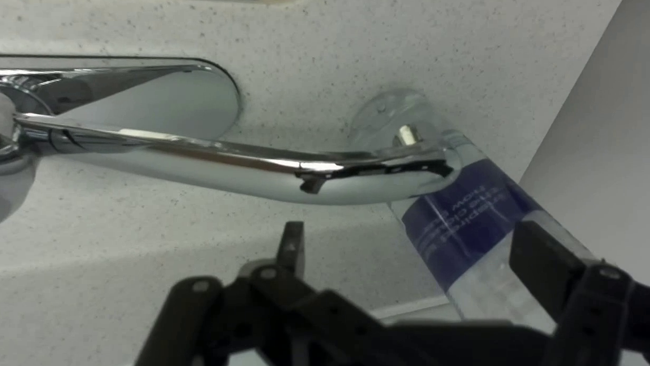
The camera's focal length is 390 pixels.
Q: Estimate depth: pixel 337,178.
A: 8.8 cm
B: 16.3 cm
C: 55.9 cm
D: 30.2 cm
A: B
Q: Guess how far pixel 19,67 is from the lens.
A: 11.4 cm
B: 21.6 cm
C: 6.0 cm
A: B
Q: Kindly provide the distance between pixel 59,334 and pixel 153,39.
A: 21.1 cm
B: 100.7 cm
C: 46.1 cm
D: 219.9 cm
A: A
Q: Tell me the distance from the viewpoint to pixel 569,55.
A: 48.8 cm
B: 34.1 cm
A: B
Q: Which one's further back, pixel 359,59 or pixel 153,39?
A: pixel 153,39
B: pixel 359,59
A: B
